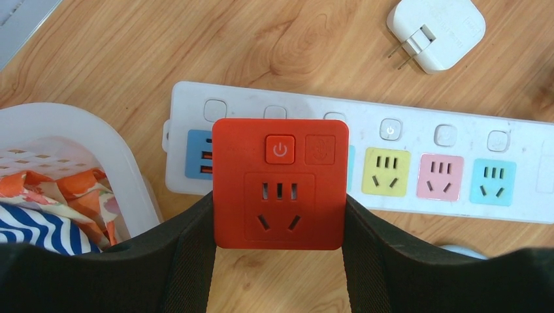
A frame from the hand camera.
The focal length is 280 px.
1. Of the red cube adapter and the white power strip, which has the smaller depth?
red cube adapter
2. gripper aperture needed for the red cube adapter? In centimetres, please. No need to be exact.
6
